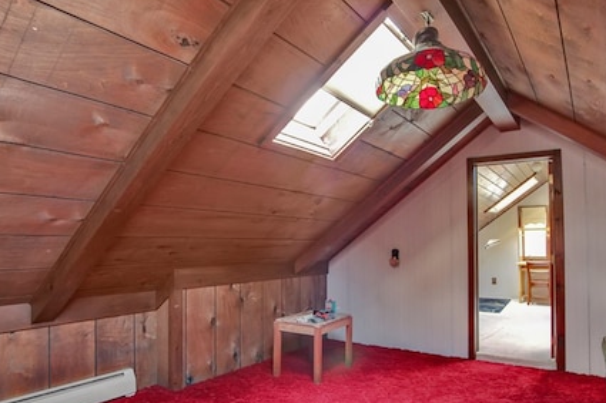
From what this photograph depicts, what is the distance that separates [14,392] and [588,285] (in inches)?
154

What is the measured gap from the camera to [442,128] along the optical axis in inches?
132

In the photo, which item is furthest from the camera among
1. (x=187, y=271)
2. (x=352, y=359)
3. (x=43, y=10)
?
(x=352, y=359)

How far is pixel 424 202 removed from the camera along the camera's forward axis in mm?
4011

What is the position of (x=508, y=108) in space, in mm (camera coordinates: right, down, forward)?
(1484, -659, 3101)

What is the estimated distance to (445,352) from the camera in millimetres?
3736

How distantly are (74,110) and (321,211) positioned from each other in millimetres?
2084

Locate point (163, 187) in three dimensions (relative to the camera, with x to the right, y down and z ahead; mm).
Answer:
(-683, -63, 2156)

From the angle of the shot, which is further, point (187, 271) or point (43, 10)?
point (187, 271)

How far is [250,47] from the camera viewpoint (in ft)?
5.42

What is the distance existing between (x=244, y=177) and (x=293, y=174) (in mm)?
376

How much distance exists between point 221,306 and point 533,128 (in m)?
2.91

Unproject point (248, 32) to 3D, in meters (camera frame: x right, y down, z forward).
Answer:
(-0.19, -0.59, 1.58)

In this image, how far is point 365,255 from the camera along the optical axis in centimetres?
429

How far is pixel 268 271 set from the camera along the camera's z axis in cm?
372

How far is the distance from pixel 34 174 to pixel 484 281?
746 cm

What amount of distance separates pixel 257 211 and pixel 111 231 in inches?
38.8

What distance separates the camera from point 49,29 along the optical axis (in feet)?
4.35

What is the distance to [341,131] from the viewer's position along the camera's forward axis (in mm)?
2829

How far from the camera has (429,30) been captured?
170 cm

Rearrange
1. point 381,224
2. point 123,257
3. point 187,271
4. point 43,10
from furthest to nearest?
point 381,224 > point 187,271 > point 123,257 > point 43,10

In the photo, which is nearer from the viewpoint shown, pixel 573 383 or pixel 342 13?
pixel 342 13
